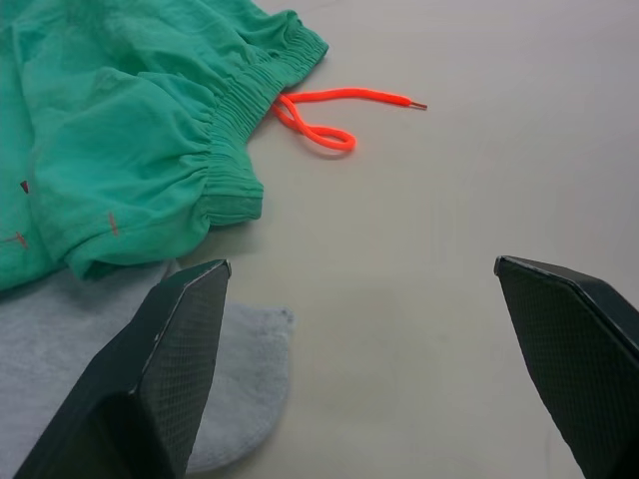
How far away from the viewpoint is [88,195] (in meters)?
0.145

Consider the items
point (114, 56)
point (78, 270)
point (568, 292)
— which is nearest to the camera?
point (568, 292)

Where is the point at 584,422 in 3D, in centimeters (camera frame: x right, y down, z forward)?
(4.7, 3.2, 6.7)

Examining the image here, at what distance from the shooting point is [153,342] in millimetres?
61

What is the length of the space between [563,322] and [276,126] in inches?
7.35

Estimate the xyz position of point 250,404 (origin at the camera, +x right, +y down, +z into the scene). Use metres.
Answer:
(-0.022, 0.055, 0.130)

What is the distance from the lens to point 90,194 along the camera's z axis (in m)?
0.145

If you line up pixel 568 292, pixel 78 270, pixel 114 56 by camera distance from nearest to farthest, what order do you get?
pixel 568 292
pixel 78 270
pixel 114 56

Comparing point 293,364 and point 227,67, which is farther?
point 227,67

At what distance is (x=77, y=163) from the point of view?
0.512 feet

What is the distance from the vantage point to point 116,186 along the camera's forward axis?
152mm

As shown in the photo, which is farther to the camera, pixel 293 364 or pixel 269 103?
pixel 269 103

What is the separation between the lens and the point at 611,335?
0.061 meters

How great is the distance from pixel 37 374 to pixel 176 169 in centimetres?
9.1

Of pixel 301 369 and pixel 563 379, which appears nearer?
pixel 563 379

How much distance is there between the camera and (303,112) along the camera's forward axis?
23.3 centimetres

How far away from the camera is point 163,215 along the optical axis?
14.5cm

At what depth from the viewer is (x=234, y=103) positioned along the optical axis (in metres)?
0.208

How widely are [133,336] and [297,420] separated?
83 mm

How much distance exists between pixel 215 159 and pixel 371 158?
84mm

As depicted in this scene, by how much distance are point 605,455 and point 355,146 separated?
0.585 feet

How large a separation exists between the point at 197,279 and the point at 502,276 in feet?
0.240

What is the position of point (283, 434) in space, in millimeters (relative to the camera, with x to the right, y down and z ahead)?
(-11, 64, 127)
